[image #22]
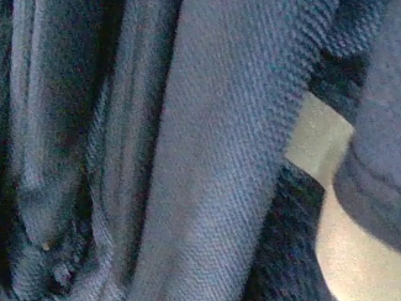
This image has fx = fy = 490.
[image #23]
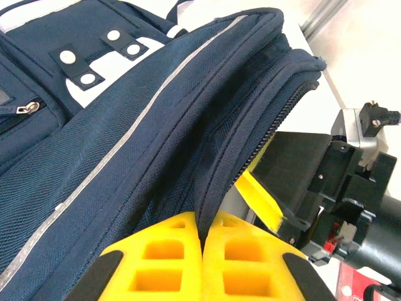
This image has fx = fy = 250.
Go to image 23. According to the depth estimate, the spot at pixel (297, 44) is 595 millimetres from the camera.
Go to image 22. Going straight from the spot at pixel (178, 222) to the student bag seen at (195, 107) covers 24 millimetres.
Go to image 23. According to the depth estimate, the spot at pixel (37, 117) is 213 millimetres from the camera.
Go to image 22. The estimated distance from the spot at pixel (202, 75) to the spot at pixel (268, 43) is 16 millimetres.
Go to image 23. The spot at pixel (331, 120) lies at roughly 512 millimetres from the camera.
